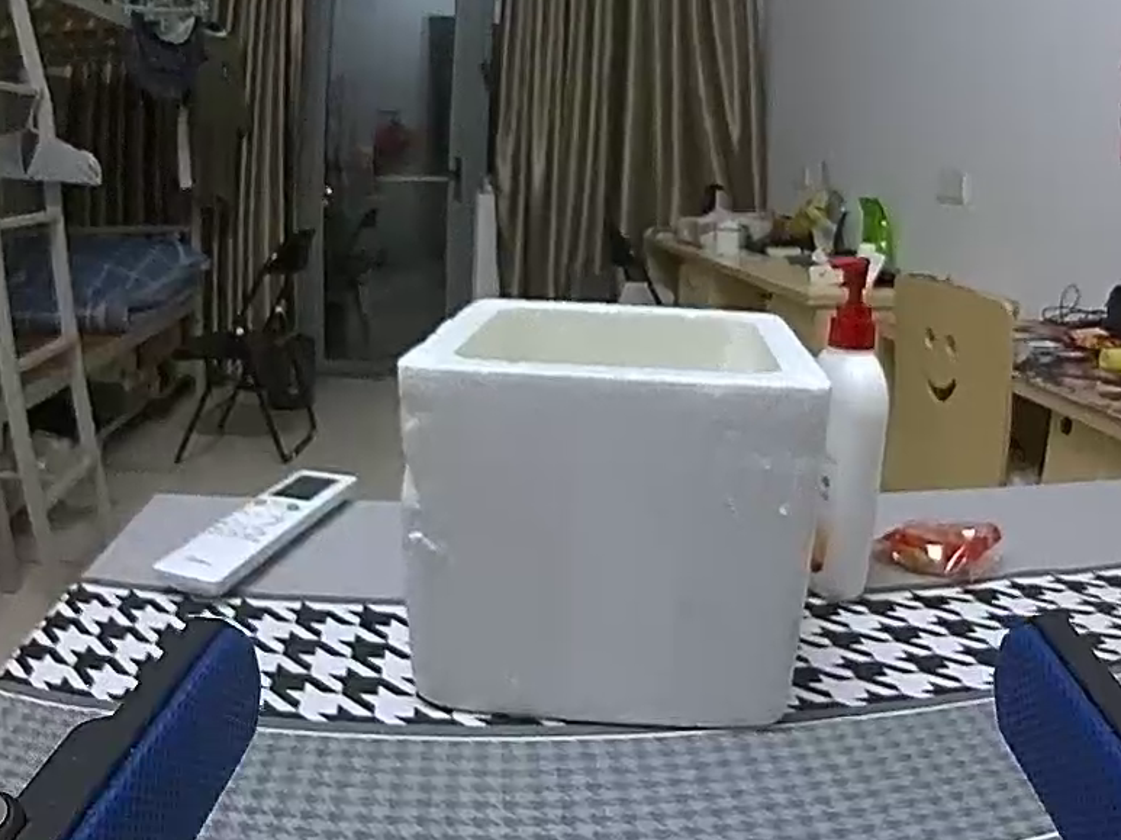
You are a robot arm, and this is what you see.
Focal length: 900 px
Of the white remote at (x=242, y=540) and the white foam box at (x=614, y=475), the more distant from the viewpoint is the white remote.
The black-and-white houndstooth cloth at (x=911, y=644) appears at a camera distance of 17.8 inches.
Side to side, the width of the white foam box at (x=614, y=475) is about 6.5 inches.
